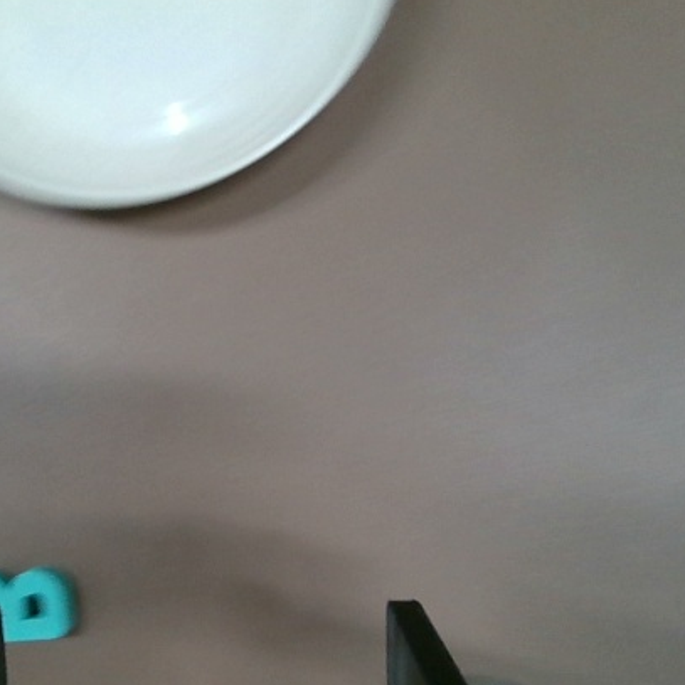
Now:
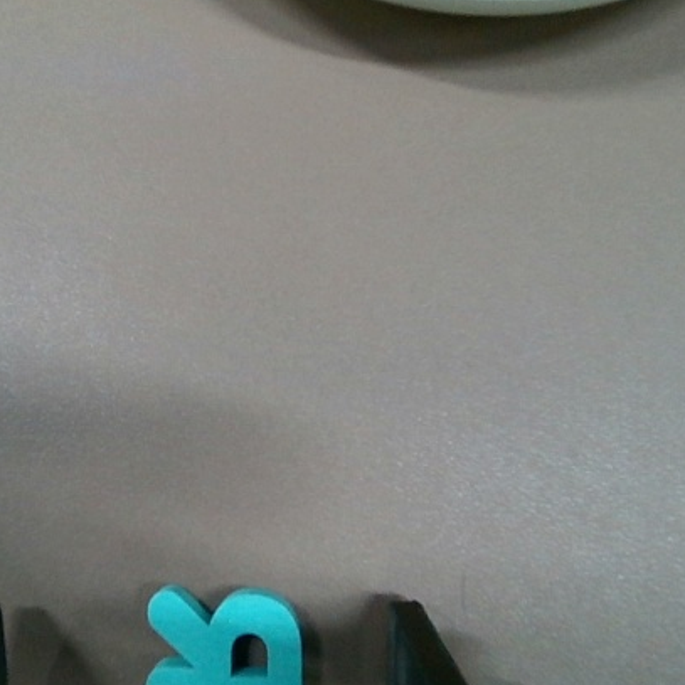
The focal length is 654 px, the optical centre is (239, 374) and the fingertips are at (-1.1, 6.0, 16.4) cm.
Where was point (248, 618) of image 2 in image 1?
[31, 584]
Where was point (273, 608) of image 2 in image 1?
[47, 576]
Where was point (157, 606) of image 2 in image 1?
out of view
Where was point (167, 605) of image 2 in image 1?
out of view
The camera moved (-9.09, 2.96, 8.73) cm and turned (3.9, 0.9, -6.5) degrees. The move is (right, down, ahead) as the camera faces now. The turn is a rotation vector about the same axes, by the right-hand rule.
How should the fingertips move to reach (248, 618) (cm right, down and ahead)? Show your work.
Same point in image 1: (31, 584)
Lens distortion: small
Without the rotation = (31, 584) rotated by (-3.9, -0.9, 6.5) degrees = (-11, 609)
Shift in x = -11 − 248 = -259 px
Pixels from centre = -11 − 239 = -250 px
Depth = (focal length × move right − pixels from centre × move ahead) / shift = (654 × (-9.09) − (-250) × 8.73) / (-259) = (-5944.86 − (-2182.5)) / (-259) = -3762.36 / (-259) = 14.5 cm
Right of the camera = (x − centre x) × depth / focal length = (248 − 239) × 14.5 / 654 = 0.2 cm
Down from the camera = (y − centre y) × depth / focal length = (618 − 374) × 14.5 / 654 = 5.4 cm
Offset = (right, down, depth) − fingertips = (0.2, 5.4, 14.5) − (-1.1, 6.0, 16.4) = (1.3, -0.6, -1.9) cm
Is that point where the fingertips would close? yes
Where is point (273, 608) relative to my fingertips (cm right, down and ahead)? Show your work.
Same point in image 1: (47, 576)
Lens distortion: small
Without the rotation = (47, 576) rotated by (-3.9, -0.9, 6.5) degrees = (6, 602)
Shift in x = 6 − 273 = -267 px
Pixels from centre = 6 − 239 = -233 px
Depth = (focal length × move right − pixels from centre × move ahead) / shift = (654 × (-9.09) − (-233) × 8.73) / (-267) = (-5944.86 − (-2034.09)) / (-267) = -3910.77 / (-267) = 14.6 cm
Right of the camera = (x − centre x) × depth / focal length = (273 − 239) × 14.6 / 654 = 0.8 cm
Down from the camera = (y − centre y) × depth / focal length = (608 − 374) × 14.6 / 654 = 5.2 cm
Offset = (right, down, depth) − fingertips = (0.8, 5.2, 14.6) − (-1.1, 6.0, 16.4) = (1.9, -0.8, -1.8) cm
Is that point where the fingertips would close? yes
